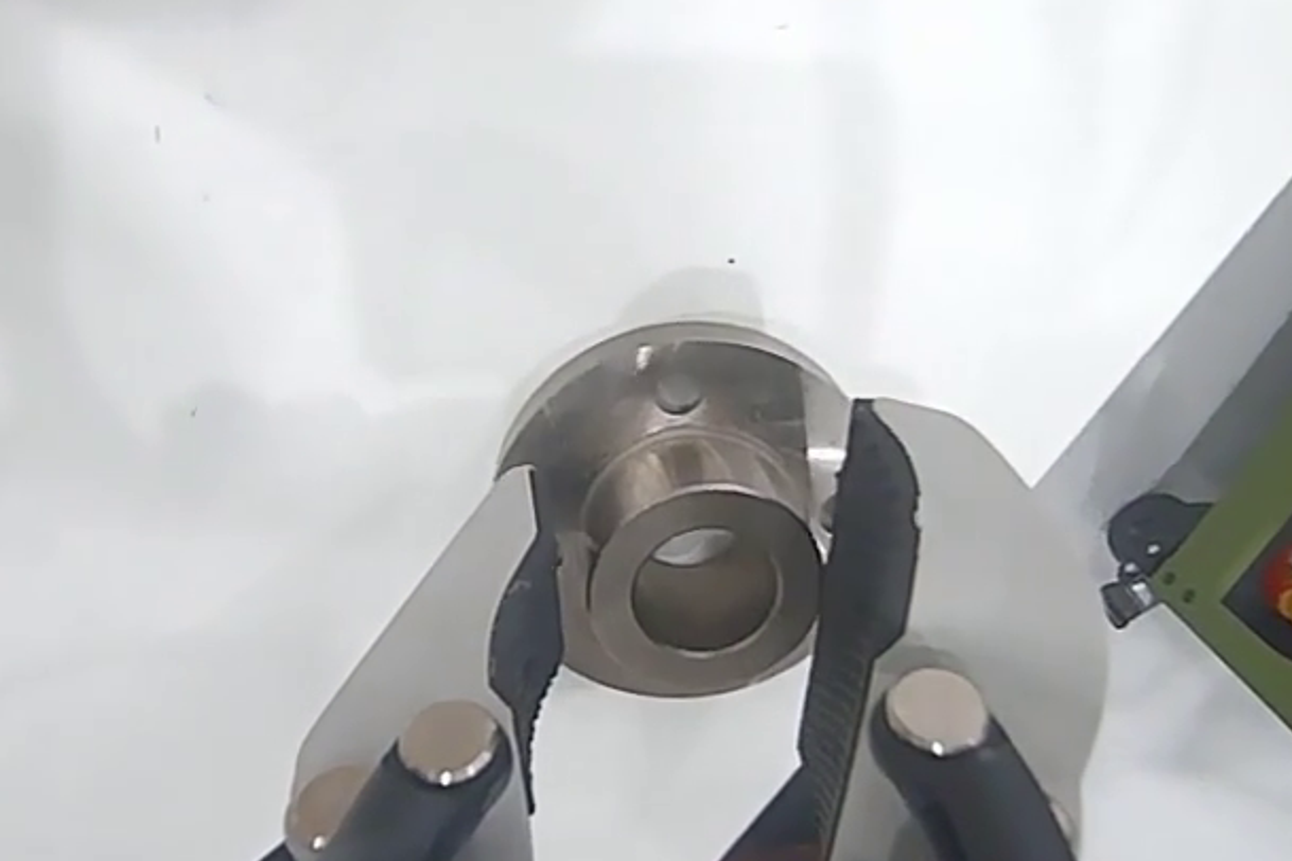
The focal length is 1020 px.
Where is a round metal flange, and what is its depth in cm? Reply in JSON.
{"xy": [686, 450], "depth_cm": 12.4}
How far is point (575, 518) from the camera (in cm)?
12.6
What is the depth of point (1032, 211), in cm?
13.2
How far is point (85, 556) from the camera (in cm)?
14.1
